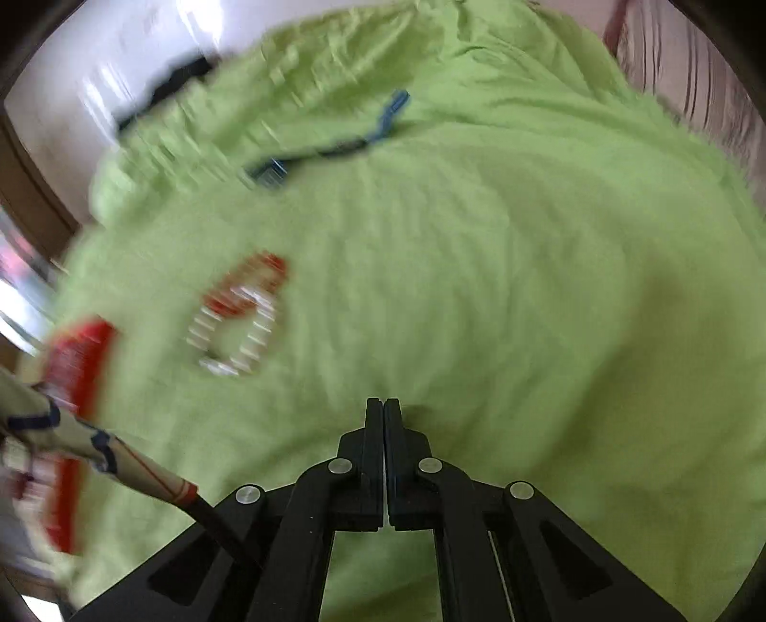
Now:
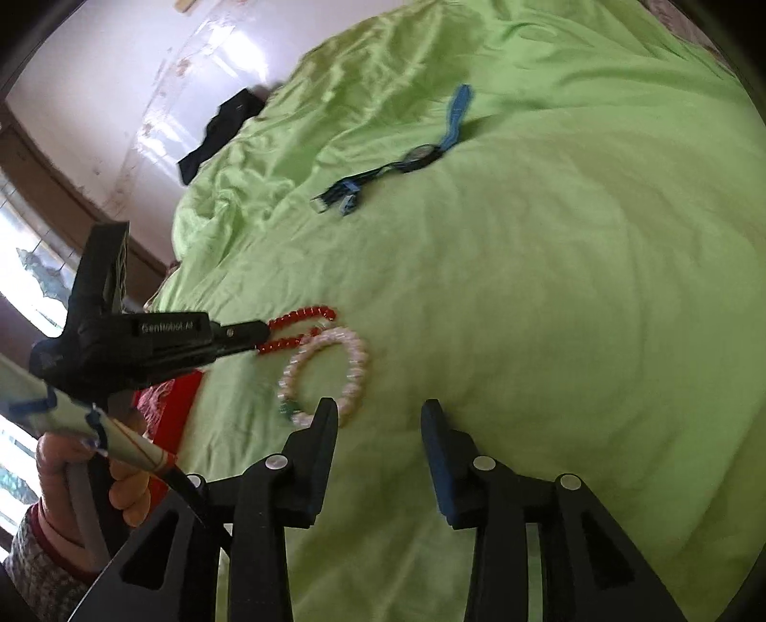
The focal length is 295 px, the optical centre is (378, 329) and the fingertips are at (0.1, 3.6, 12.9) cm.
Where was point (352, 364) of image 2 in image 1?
[265, 324]
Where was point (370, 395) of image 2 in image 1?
[279, 351]
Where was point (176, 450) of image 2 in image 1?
[88, 400]
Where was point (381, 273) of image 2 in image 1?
[293, 245]
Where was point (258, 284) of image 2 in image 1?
[176, 248]
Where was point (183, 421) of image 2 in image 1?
[93, 371]
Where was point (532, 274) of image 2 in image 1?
[423, 255]
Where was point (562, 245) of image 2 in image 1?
[452, 234]
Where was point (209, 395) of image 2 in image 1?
[122, 347]
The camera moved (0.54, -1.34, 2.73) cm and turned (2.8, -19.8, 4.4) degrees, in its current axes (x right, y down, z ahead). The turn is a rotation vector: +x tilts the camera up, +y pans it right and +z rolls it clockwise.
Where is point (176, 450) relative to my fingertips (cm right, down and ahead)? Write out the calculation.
Same point in image 1: (88, 400)
Lens distortion: too large to triangulate
Estimated depth ≈ 23.7 cm
Right of the camera ≈ -21.2 cm
Down from the camera ≈ 12.8 cm
From the fingertips = (right, down, depth) - fingertips = (-21.2, 12.8, 23.7) - (0.1, 3.6, 12.9) = (-21.3, 9.2, 10.8) cm
Between the fingers? no
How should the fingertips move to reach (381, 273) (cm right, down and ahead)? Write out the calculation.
Same point in image 1: (293, 245)
Lens distortion: too large to triangulate
Estimated depth ≈ 19.5 cm
Right of the camera = (x - centre x) * depth / focal length = (381 - 378) * 19.5 / 295 = 0.2 cm
Down from the camera = (y - centre y) * depth / focal length = (273 - 329) * 19.5 / 295 = -3.7 cm
From the fingertips = (right, down, depth) - fingertips = (0.2, -3.7, 19.5) - (0.1, 3.6, 12.9) = (0.1, -7.3, 6.6) cm
Between the fingers? no
